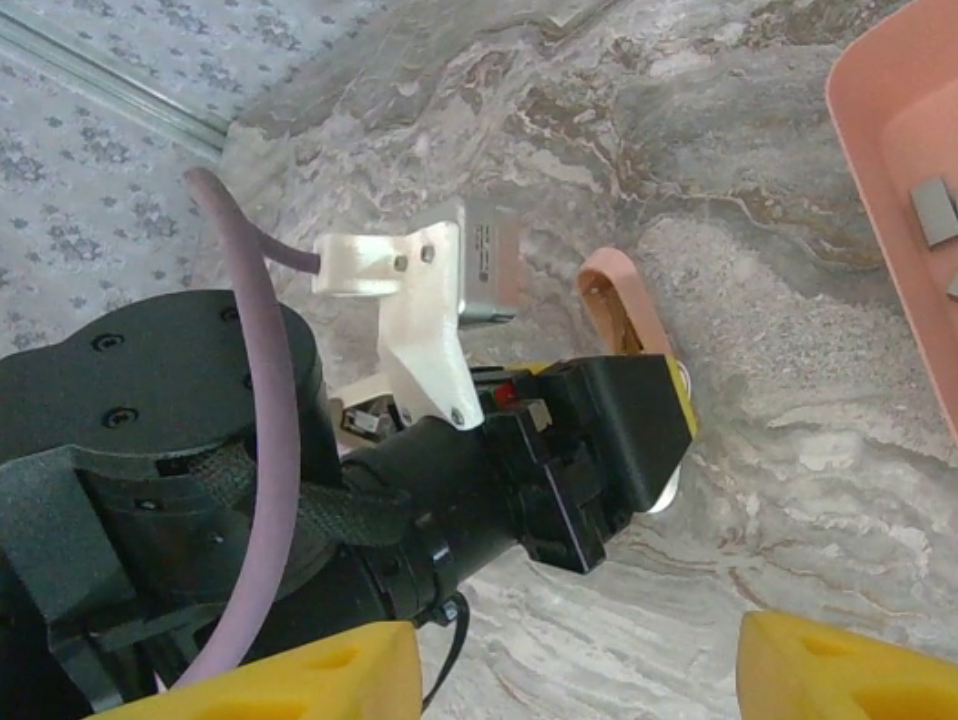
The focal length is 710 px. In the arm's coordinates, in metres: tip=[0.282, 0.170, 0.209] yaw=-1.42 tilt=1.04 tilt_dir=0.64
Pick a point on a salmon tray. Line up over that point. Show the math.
Salmon tray: at (860, 146)
Where the gripper would land: (951, 671)
Offset right in the picture ~ 0.017 m (measured in the arm's xy plane; from this camera angle, the point appears left of the landing spot)
Offset up in the picture ~ 0.185 m
Picture right, in the arm's axes = (cos(yaw), sin(yaw)) = (cos(-1.42), sin(-1.42)) = (0.150, -0.989)
Picture up, in the arm's axes = (-sin(yaw), cos(yaw)) = (0.989, 0.150)
Move = offset right * picture right + offset up * picture up = 0.017 * (0.150, -0.989) + 0.185 * (0.989, 0.150) = (0.186, 0.011) m
Goal = tip + move = (0.282, 0.170) + (0.186, 0.011) = (0.468, 0.181) m
Length of the move = sqrt(0.186**2 + 0.011**2) = 0.186 m
Already lined up (within 0.02 m)? 0.186 >= 0.02, so no
